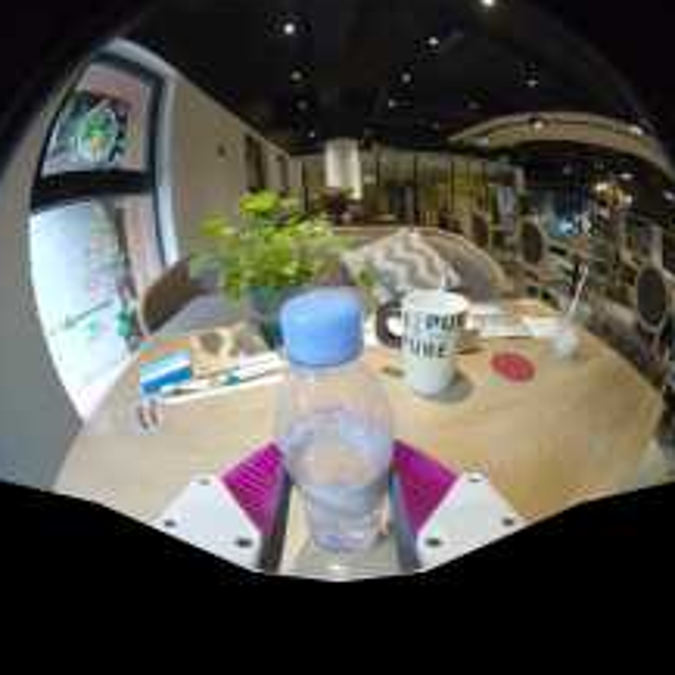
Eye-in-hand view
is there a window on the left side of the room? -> yes, there is
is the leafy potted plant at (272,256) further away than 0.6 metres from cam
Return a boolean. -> False
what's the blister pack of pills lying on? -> the wooden table
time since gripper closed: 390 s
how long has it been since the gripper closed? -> 390 seconds
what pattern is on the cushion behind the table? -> grey and white zigzags
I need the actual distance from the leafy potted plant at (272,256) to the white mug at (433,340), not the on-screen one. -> Approximately 0.31 metres.
